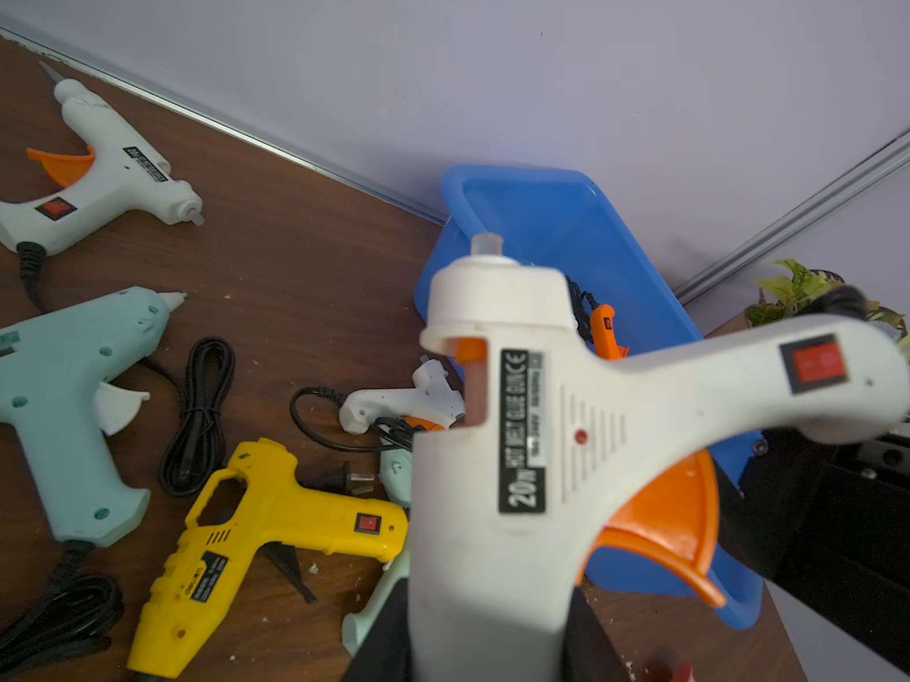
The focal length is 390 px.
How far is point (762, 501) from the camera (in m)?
0.140
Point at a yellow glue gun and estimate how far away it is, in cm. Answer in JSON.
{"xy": [288, 514], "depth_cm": 21.9}
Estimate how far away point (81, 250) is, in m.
0.248
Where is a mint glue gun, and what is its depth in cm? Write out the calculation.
Position in the image: (26, 376)
Opposite edges: (44, 315), (115, 542)
Span in the image = √((115 − 44)² + (542 − 315)²) = 238 px
True span ≈ 11.5 cm
Depth = focal length × true span / span in the image = 390 × 11.5 / 238 = 18.8 cm
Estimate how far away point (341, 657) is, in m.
0.229
